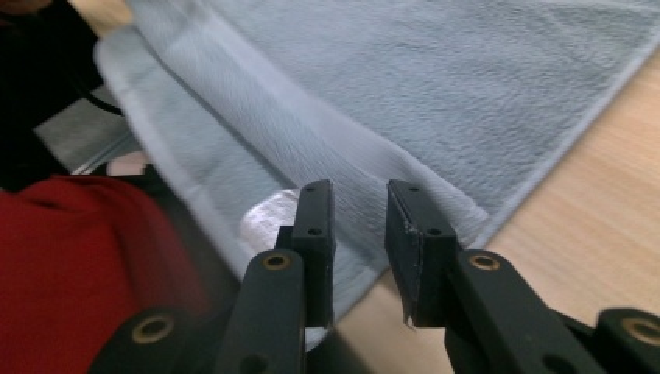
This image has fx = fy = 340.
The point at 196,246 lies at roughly 8.7 in from the camera.
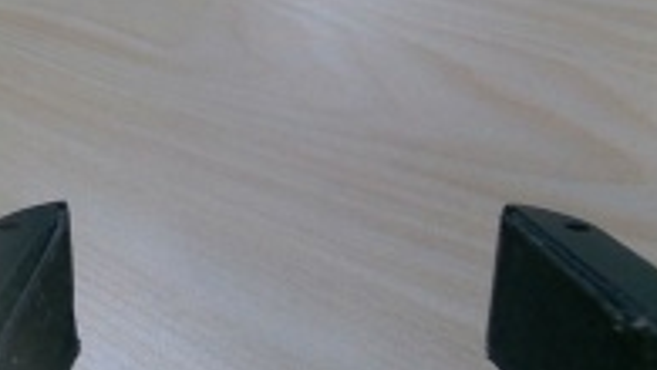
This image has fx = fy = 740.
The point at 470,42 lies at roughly 8.3 in from the camera.
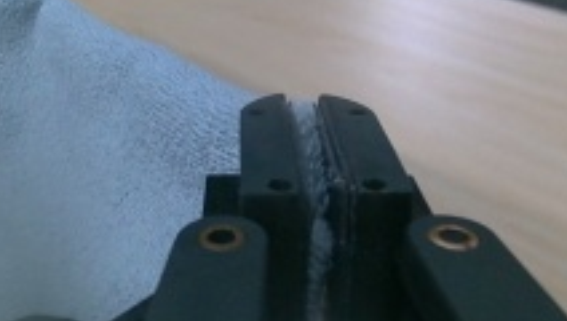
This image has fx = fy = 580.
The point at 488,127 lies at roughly 13.6 in from the camera.
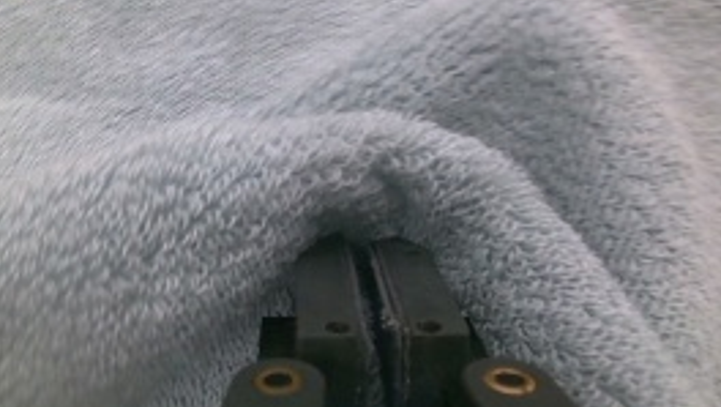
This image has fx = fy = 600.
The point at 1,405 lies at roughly 3.3 in from the camera.
